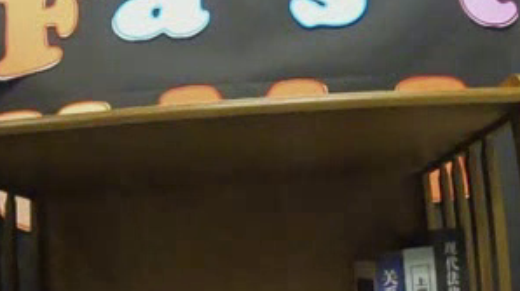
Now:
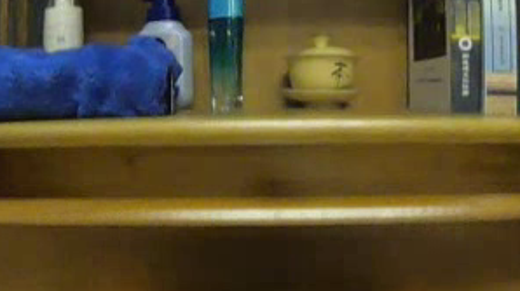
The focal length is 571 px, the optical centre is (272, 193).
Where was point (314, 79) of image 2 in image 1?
out of view
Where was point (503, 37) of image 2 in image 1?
out of view
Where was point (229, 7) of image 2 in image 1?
out of view
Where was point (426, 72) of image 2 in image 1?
out of view
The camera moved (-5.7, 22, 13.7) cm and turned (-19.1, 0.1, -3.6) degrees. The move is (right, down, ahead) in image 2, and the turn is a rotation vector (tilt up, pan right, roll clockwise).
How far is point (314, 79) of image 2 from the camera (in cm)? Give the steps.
Match in image 1: out of view, so can't triangulate
Depth by eye ≈ 60.6 cm
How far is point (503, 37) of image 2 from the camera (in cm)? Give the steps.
Match in image 1: out of view, so can't triangulate
Depth by eye ≈ 50.1 cm
